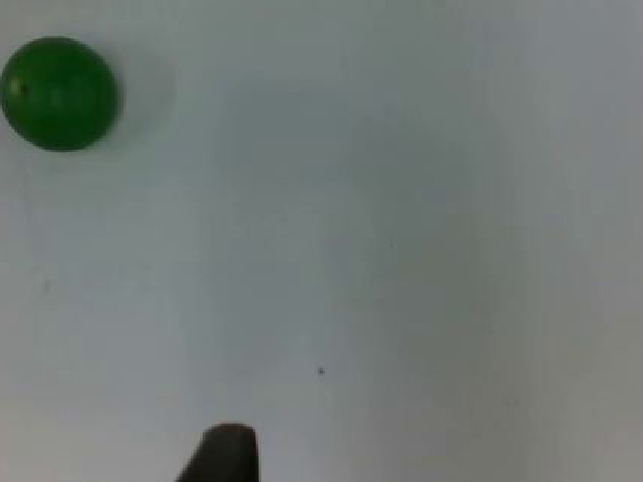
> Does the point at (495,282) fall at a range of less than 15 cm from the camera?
nope
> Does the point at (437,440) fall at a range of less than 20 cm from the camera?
nope
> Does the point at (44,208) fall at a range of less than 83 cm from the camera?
yep
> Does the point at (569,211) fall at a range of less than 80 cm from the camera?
yep
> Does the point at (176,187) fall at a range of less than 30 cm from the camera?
nope
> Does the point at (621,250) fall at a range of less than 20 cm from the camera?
nope
